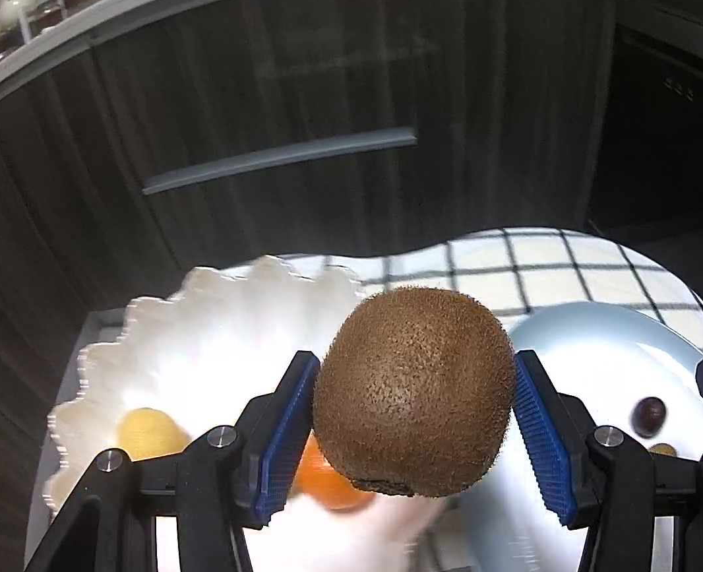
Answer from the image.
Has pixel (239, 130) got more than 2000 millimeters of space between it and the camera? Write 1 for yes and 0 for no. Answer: 0
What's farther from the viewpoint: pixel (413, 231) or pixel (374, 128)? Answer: pixel (413, 231)
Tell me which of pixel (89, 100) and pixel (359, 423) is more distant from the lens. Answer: The farther one is pixel (89, 100).
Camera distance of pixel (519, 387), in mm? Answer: Pixel (519, 387) sits about 100 millimeters away.
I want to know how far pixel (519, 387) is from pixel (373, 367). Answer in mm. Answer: Best guess: 40 millimeters.
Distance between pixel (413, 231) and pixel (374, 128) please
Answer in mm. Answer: My estimate is 270 millimeters.
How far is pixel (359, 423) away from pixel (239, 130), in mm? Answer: I'd say 747 millimeters.
